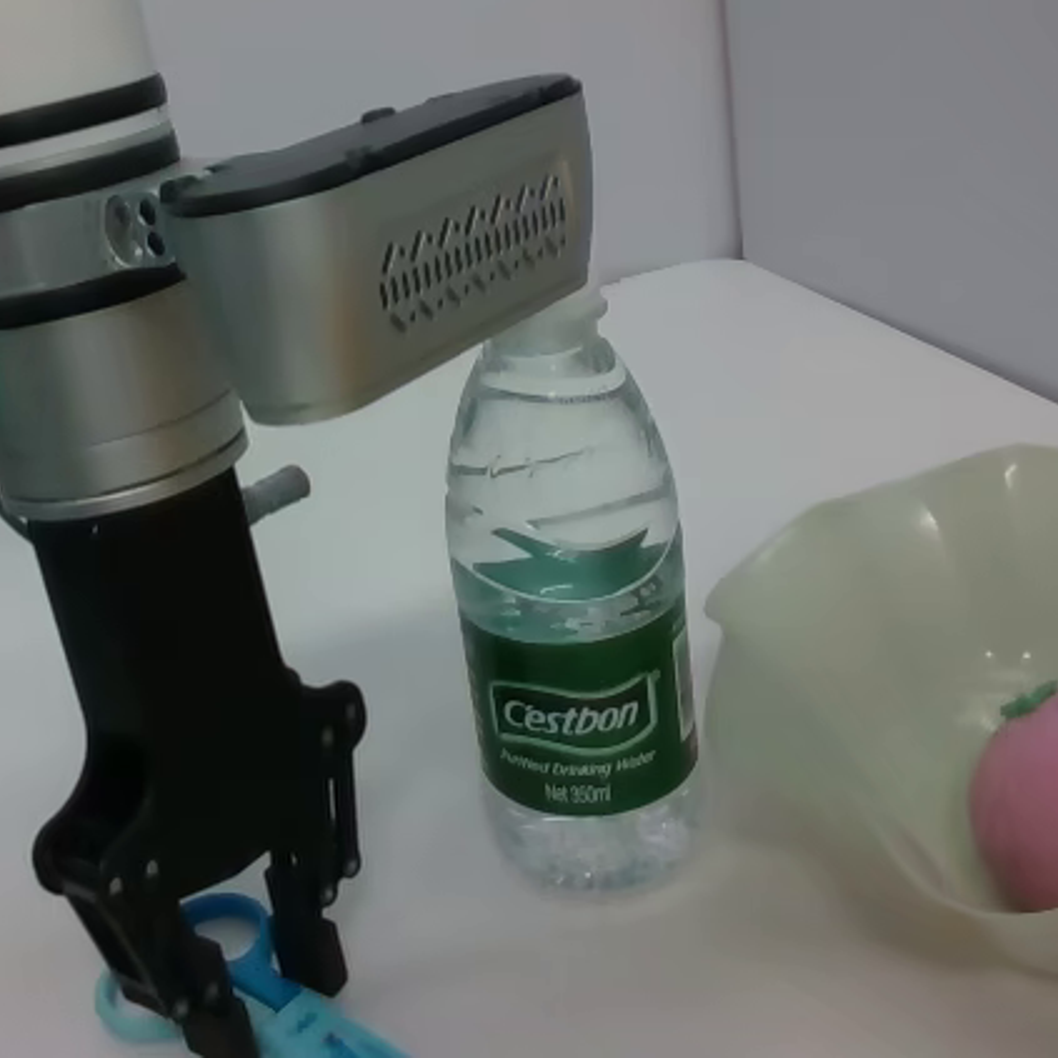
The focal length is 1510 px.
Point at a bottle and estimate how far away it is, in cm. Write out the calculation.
Pixel: (564, 534)
Opposite edges: (462, 608), (683, 581)
Apparent span = sqrt((683 - 462)**2 + (608 - 581)**2) = 223 px
Physical span ~ 5.6 cm
Distance = focal length * physical span / apparent span = 1510 * 5.6 / 223 = 37.9 cm
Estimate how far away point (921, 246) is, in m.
0.694
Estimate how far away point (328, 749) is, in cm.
36.1
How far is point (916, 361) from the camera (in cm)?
69.1
